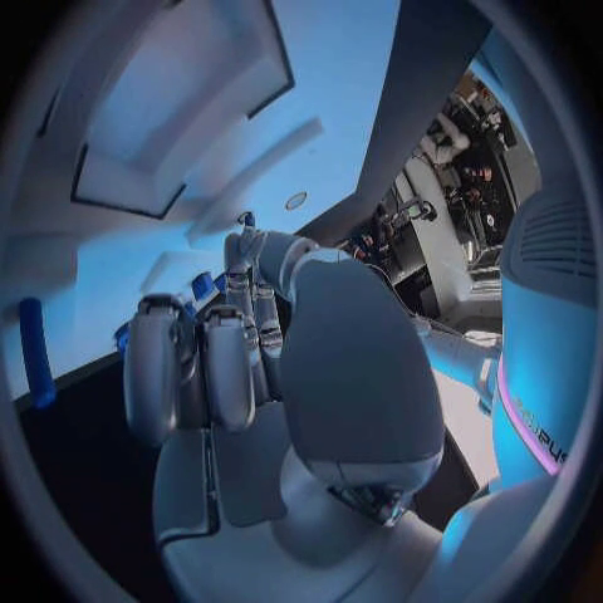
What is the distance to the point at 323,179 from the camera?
0.470 feet

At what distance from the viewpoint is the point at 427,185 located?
1848 millimetres

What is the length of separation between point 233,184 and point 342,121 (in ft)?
0.260

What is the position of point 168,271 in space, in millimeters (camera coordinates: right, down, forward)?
(-110, -20, 120)

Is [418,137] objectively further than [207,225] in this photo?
Yes

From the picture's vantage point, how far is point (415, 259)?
121.0 centimetres

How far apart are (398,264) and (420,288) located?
71.45 inches

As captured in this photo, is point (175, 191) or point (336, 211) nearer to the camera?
point (175, 191)

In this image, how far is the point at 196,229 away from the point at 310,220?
0.172 metres

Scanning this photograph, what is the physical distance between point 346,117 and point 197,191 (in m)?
0.100

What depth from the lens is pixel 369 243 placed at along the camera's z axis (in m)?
0.578

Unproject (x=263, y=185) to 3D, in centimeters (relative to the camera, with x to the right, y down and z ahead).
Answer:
(-2.3, -6.2, 10.1)

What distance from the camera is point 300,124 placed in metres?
0.076

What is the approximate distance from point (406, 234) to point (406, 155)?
51.94 inches

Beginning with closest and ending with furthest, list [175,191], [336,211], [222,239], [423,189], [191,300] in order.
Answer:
[175,191], [222,239], [191,300], [336,211], [423,189]

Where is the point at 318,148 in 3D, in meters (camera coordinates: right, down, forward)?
(0.015, -0.086, 0.100)

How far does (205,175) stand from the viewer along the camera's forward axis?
0.230 feet

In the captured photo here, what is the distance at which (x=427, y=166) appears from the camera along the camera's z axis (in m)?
1.757

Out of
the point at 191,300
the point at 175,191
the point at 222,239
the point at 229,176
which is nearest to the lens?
the point at 175,191

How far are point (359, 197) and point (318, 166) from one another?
0.184 meters

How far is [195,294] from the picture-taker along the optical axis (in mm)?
159

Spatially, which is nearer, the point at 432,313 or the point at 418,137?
the point at 418,137

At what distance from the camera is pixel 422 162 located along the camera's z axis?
178.4cm
